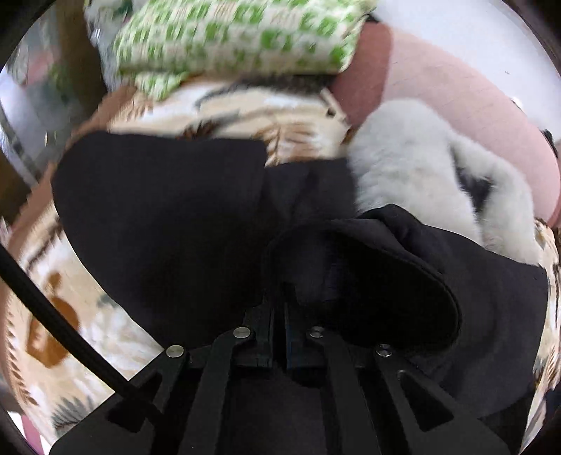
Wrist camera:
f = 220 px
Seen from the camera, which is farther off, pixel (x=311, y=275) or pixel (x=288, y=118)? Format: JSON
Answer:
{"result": "pixel (x=288, y=118)"}
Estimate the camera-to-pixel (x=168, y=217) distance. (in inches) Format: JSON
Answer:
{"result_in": 6.2}
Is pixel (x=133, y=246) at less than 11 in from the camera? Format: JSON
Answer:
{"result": true}
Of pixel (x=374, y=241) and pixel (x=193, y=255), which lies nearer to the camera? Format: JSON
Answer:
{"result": "pixel (x=374, y=241)"}
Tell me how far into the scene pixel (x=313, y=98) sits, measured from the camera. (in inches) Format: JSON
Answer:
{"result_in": 12.2}
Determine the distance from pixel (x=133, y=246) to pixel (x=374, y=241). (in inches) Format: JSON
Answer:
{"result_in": 6.8}
